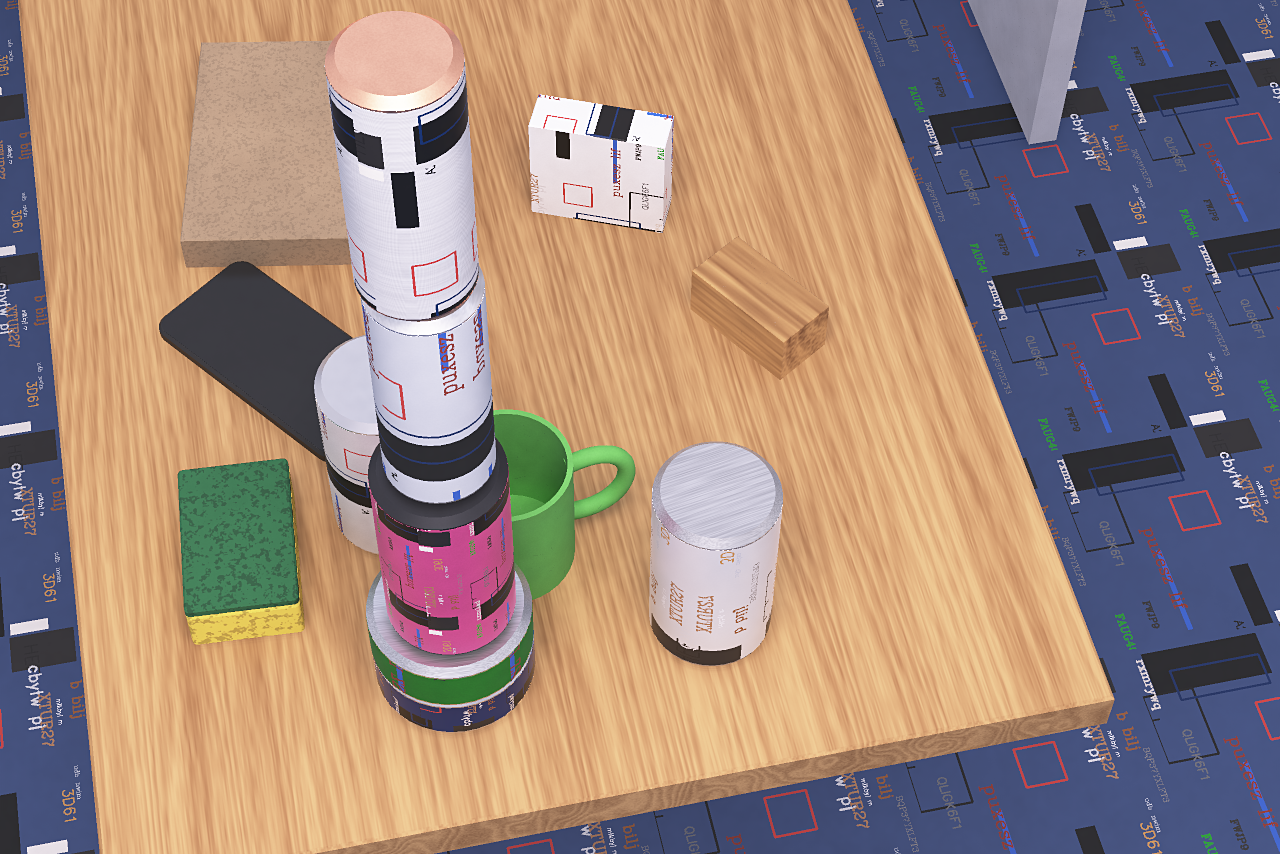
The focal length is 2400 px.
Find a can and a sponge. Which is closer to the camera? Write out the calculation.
Can: at (405, 163), depth ≈ 92.0 cm
Sponge: at (240, 551), depth ≈ 128.1 cm
Compare the depths: 92.0 < 128.1
Answer: can
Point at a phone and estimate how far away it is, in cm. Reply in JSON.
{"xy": [258, 346], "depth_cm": 139.6}
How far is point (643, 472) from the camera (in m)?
1.357
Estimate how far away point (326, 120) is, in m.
1.478
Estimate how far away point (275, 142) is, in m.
1.466
